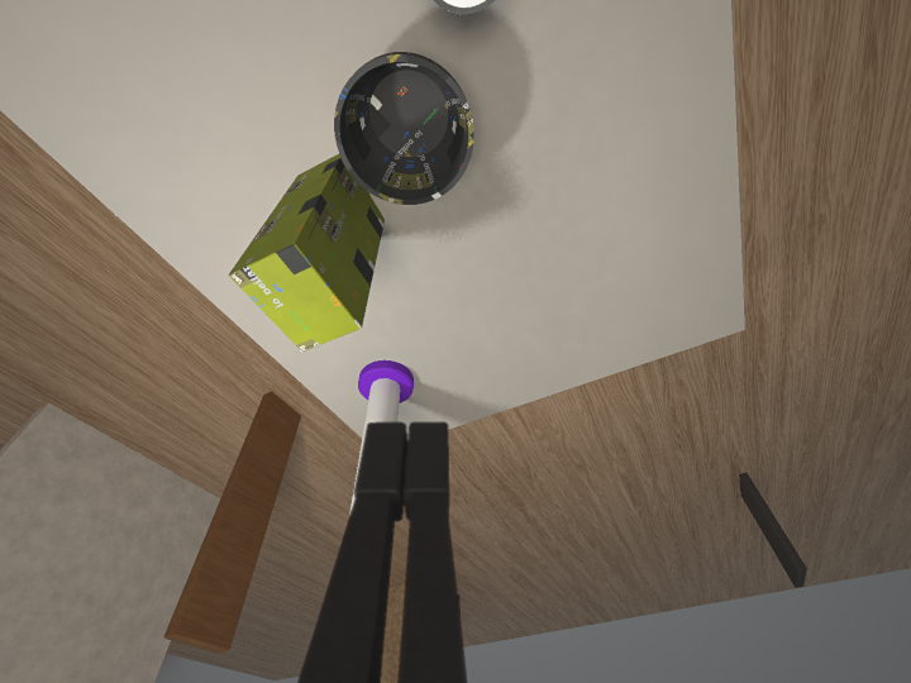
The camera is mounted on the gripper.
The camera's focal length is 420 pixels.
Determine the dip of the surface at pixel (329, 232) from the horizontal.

around 90 degrees

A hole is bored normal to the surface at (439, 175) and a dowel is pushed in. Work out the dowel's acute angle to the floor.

around 9 degrees

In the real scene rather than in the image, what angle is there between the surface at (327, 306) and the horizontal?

around 0 degrees

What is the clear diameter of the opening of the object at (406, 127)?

around 11.5 cm

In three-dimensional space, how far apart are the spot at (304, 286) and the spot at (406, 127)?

around 22.9 cm

